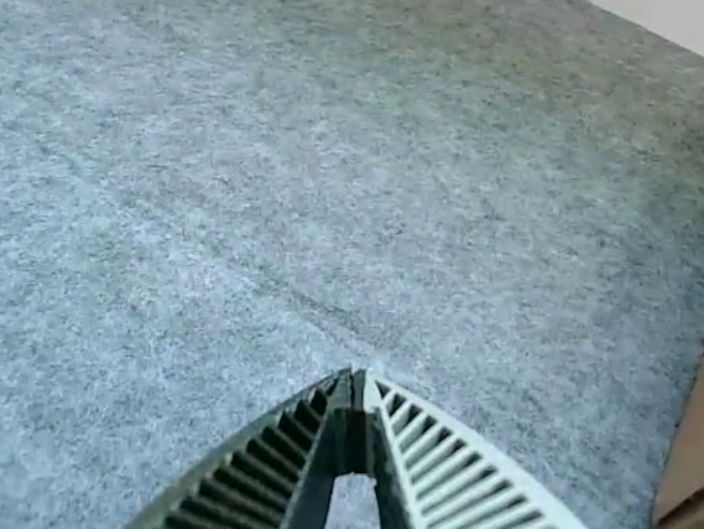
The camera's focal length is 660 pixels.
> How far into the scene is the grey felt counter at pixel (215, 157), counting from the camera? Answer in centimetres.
23.5
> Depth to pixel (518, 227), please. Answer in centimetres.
24.5
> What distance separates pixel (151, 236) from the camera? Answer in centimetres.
21.1
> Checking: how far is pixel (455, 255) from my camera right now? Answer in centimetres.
23.0
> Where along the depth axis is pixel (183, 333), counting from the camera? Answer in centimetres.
19.2
